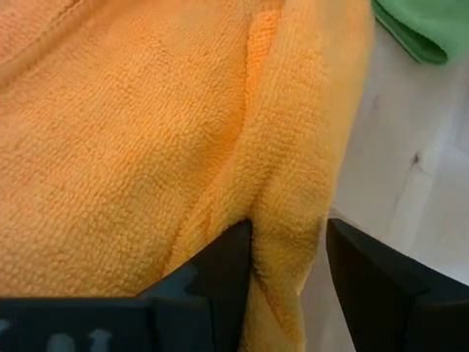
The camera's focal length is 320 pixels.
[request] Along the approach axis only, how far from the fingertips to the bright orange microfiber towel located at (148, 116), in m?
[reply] Approximately 0.007 m
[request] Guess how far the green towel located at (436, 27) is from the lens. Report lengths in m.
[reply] Approximately 0.153 m
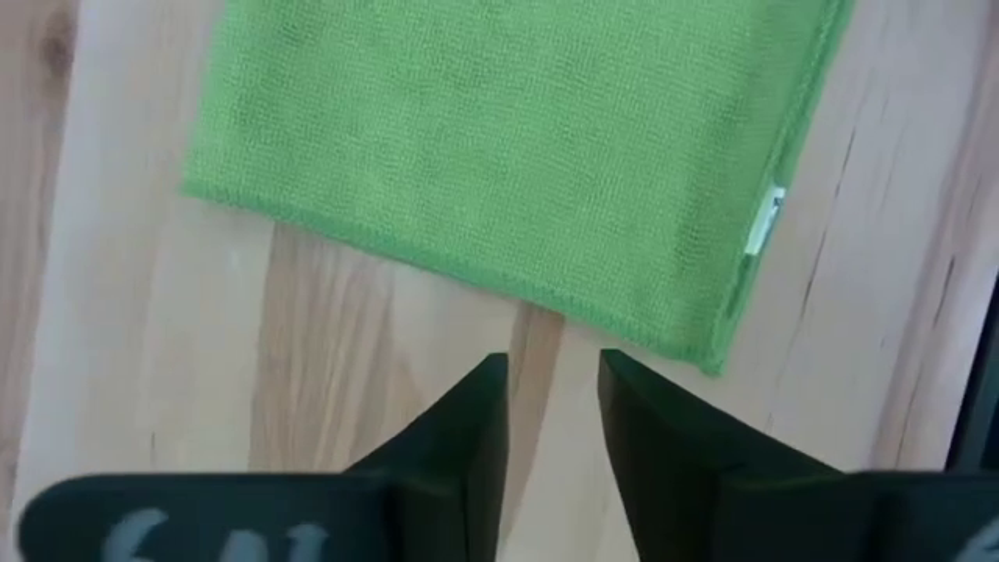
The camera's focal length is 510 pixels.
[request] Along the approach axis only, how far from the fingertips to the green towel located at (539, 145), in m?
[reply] Approximately 0.078 m
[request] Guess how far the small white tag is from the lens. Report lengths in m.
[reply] Approximately 0.161 m
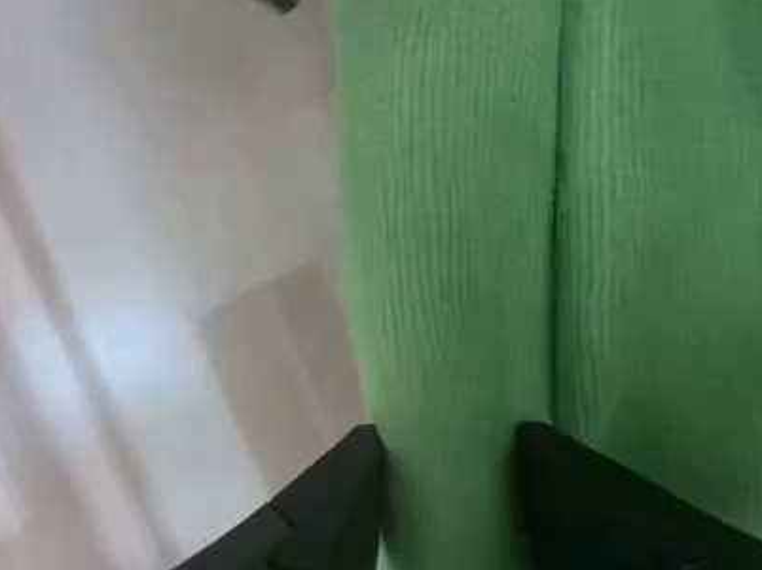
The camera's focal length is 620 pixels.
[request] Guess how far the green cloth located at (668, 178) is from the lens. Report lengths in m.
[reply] Approximately 0.097 m
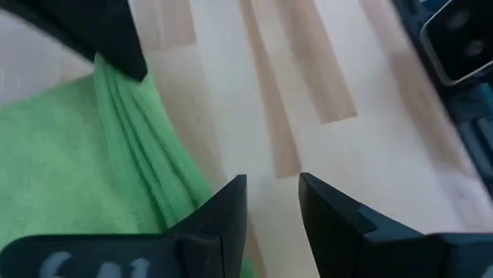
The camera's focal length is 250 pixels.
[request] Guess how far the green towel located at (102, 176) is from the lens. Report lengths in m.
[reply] Approximately 0.135 m
